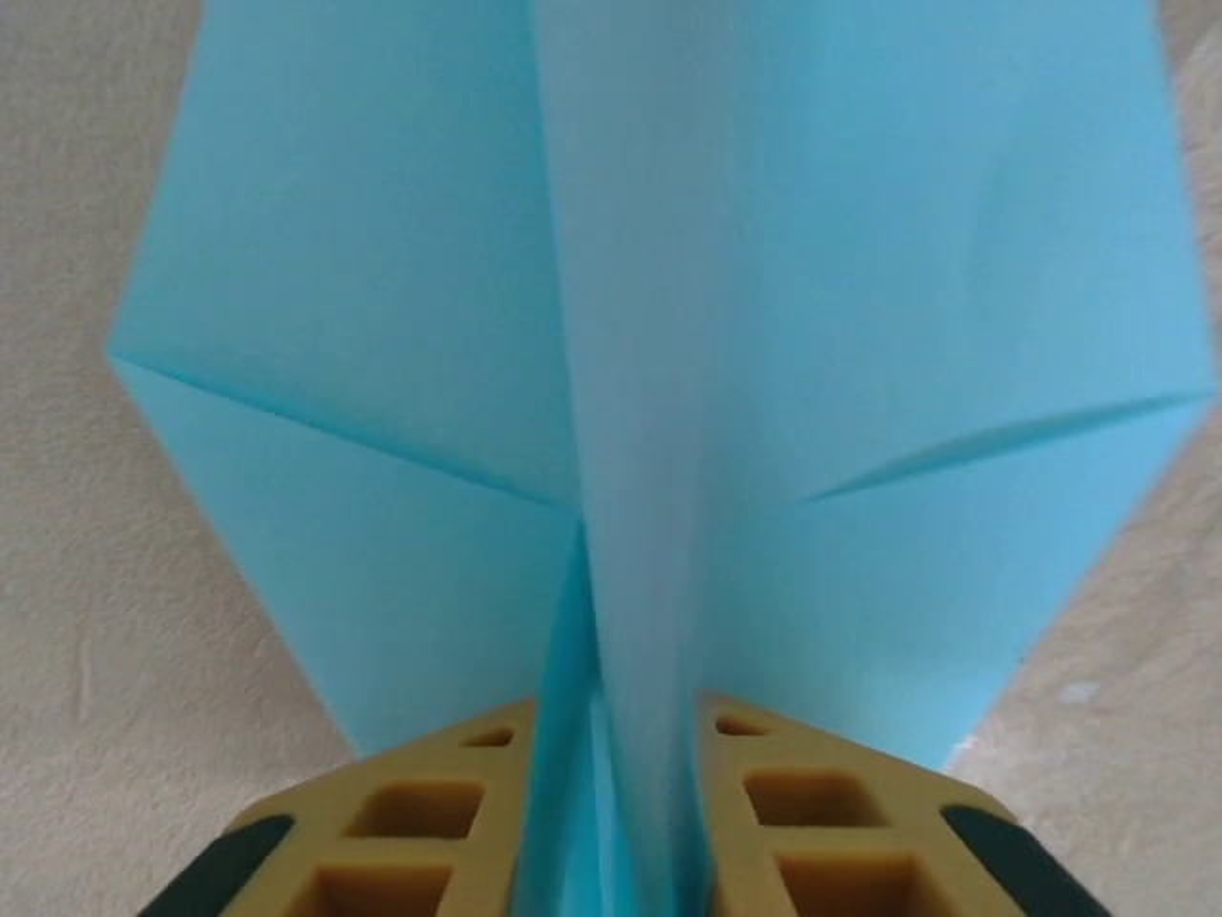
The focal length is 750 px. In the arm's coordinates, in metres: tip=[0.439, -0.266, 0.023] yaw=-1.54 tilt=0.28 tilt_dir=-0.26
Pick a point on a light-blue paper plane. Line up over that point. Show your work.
Light-blue paper plane: pixel (608, 358)
Going straight down, the gripper lands at: (609, 725)
Offset right in the picture ~ -0.001 m
Offset up in the picture ~ 0.046 m
Picture right, in the arm's axes = (cos(yaw), sin(yaw)) = (cos(-1.54), sin(-1.54)) = (0.031, -1.000)
Picture up, in the arm's axes = (-sin(yaw), cos(yaw)) = (1.000, 0.031)
Move = offset right * picture right + offset up * picture up = -0.001 * (0.031, -1.000) + 0.046 * (1.000, 0.031) = (0.046, 0.002) m
New position = tip + move = (0.439, -0.266) + (0.046, 0.002) = (0.485, -0.264) m
Length of the move = sqrt(0.046**2 + 0.002**2) = 0.046 m
Lined up before moving (within 0.02 m)? 0.046 >= 0.02, so no
